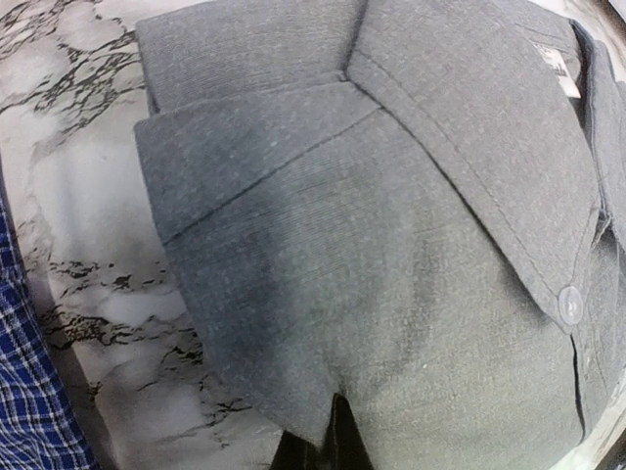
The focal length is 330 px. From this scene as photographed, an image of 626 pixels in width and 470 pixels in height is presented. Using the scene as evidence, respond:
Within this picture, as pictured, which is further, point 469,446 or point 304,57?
point 469,446

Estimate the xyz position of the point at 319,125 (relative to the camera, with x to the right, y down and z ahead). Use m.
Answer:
(0.000, -0.032, 0.087)

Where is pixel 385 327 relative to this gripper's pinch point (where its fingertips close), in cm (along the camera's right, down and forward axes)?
(1.9, -2.8, 0.0)

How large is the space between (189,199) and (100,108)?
1.53 inches

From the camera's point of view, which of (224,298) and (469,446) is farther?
(469,446)

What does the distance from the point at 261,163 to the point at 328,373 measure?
0.197ft

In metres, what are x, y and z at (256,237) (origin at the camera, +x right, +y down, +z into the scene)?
(-0.016, -0.001, 0.083)

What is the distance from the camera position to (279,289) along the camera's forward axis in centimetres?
8.5

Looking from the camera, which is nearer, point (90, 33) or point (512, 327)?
point (90, 33)

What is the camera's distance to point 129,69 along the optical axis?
0.245ft

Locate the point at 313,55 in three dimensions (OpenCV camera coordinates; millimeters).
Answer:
(-2, -55, 87)

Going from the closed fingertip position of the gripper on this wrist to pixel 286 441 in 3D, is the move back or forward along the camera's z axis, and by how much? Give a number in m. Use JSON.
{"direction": "back", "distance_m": 0.025}

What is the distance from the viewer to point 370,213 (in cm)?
9.1

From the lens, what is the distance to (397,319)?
9.4 cm

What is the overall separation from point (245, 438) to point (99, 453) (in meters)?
0.050

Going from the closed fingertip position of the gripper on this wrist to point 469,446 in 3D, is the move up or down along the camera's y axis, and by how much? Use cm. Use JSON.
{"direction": "down", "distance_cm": 3.1}

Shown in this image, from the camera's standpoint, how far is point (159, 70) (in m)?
0.075

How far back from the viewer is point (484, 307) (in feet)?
0.344

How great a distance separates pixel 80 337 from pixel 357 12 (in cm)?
13.1

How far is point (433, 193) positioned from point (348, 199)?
0.094 feet

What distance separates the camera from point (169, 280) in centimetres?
8.3

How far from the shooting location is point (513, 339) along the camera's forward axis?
110mm

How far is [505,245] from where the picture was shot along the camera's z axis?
104 millimetres

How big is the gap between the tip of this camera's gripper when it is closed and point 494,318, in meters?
0.069
